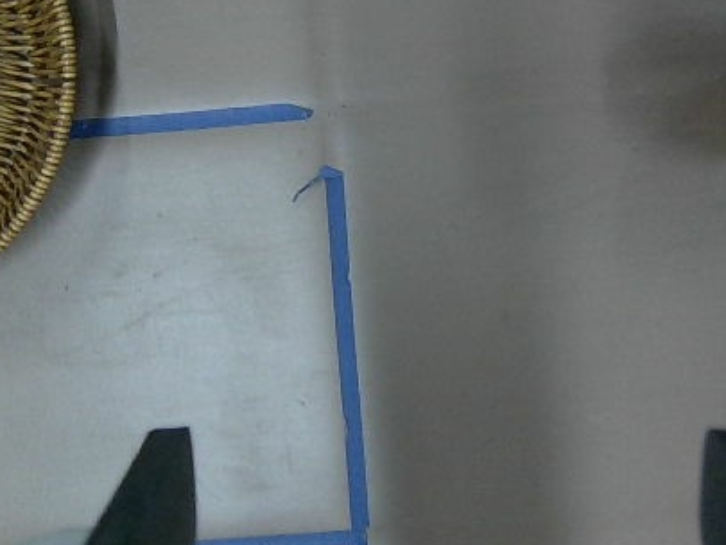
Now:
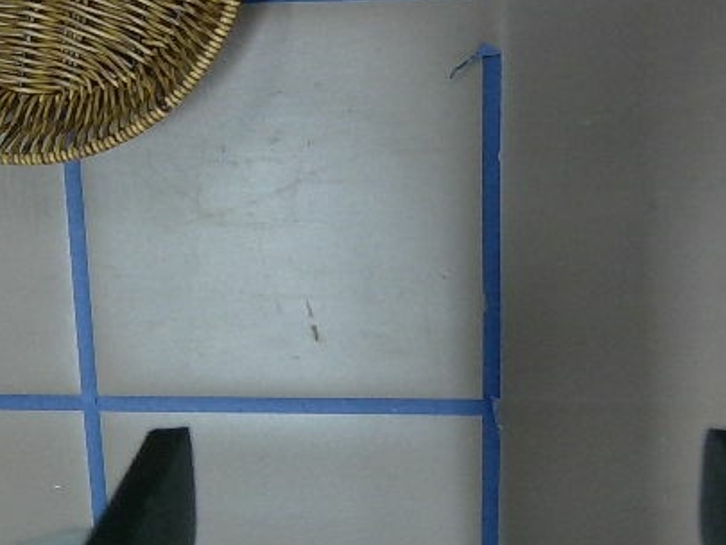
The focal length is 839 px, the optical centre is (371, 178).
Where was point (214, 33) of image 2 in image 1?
[40, 173]
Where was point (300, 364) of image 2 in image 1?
hidden
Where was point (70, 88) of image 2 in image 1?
out of view
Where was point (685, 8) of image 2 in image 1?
[518, 121]
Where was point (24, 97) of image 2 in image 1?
out of view
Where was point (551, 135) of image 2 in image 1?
[398, 253]
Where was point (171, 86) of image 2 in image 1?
[0, 227]
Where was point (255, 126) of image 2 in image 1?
[98, 261]
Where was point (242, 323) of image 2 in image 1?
[96, 468]
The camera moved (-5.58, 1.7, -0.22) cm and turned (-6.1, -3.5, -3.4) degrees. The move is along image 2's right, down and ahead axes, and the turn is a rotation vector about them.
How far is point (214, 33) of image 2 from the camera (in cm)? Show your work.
In image 1: (40, 173)
Lens distortion: small
Without the rotation = (40, 173) rotated by (6.1, 3.5, 3.4) degrees = (99, 66)
Shift in x = 99 - 214 = -115 px
Pixels from centre = 99 - 371 = -272 px
Depth = (focal length × move right - pixels from centre × move ahead) / shift = (839 × (-5.58) - (-272) × (-0.22)) / (-115) = (-4681.62 - 59.84) / (-115) = -4741.46 / (-115) = 41.2 cm
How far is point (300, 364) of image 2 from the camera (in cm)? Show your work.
In image 1: hidden, so can't triangulate
Estimated depth ≈ 48.2 cm
